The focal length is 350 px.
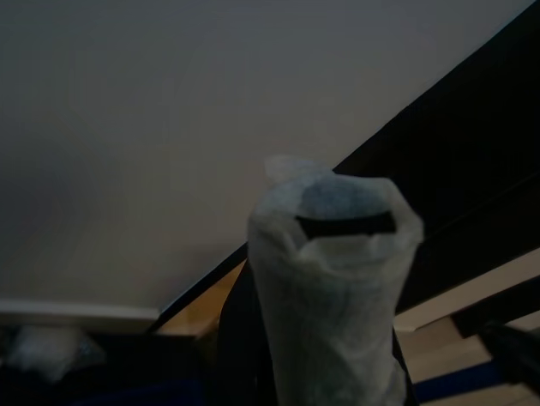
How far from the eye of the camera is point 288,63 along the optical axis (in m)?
0.316

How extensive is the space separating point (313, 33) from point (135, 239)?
12.91 inches

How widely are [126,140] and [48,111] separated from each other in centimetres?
6.7

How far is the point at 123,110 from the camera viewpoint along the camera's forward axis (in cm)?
31.1

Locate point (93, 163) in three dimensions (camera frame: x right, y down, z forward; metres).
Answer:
(-0.174, -0.039, 0.347)

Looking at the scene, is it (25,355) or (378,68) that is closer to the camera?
(378,68)

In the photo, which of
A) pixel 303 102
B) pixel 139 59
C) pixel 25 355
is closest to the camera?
pixel 139 59

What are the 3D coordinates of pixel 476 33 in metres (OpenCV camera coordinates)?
(0.205, -0.168, 0.341)

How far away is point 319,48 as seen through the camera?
31.2cm

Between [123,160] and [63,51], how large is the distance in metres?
0.117

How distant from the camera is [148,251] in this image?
1.588 ft

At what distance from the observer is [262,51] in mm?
301

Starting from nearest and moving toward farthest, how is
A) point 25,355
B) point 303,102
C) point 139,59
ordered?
point 139,59
point 303,102
point 25,355

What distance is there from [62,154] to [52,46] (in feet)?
0.350

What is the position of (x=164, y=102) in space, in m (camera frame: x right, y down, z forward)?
(-0.095, -0.091, 0.316)

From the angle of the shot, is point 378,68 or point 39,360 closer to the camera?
point 378,68

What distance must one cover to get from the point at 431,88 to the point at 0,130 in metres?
0.422

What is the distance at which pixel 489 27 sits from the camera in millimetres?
339

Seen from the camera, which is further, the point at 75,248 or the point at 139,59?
the point at 75,248

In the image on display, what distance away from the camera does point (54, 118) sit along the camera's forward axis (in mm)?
300

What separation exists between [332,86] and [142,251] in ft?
1.075

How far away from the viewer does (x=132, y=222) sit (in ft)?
1.407

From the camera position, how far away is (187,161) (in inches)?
14.87
